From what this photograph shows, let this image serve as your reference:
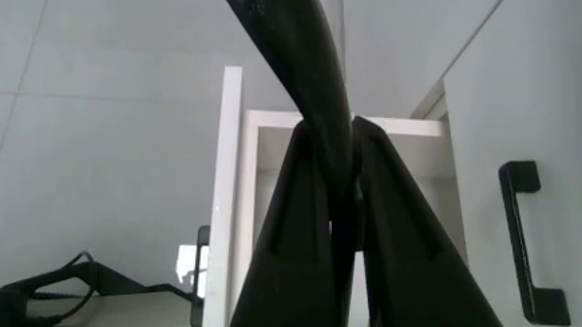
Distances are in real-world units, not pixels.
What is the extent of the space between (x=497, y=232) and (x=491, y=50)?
149 millimetres

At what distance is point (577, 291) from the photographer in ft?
0.812

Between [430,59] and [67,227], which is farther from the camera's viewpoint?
[67,227]

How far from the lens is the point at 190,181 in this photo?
0.906 metres

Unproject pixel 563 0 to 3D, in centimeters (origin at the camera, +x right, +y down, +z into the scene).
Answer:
(17.2, -10.3, 26.1)

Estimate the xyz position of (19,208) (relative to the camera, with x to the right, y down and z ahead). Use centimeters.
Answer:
(-54.2, 8.9, 88.8)

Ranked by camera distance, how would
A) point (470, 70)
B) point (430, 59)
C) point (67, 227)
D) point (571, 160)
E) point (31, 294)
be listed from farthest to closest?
point (67, 227) > point (31, 294) > point (430, 59) > point (470, 70) > point (571, 160)

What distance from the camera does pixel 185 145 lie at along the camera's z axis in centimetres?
93.0

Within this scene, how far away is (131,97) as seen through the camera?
968 millimetres

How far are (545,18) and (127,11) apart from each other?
3.231ft

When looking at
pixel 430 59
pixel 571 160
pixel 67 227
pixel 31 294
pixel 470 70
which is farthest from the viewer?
pixel 67 227

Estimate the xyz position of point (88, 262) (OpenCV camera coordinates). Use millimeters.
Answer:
(-303, 148, 668)

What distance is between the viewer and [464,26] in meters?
0.401

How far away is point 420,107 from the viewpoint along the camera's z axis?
0.513m

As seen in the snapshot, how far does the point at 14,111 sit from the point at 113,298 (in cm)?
55.8

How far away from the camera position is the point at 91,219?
0.881 metres

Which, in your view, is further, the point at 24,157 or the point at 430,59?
the point at 24,157

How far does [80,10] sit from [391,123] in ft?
2.963

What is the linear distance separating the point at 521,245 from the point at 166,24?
3.142ft

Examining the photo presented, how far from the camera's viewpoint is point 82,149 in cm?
92.9

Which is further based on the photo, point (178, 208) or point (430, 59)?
point (178, 208)

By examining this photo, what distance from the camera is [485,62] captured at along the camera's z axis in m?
0.361

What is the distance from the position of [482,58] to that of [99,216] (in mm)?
778
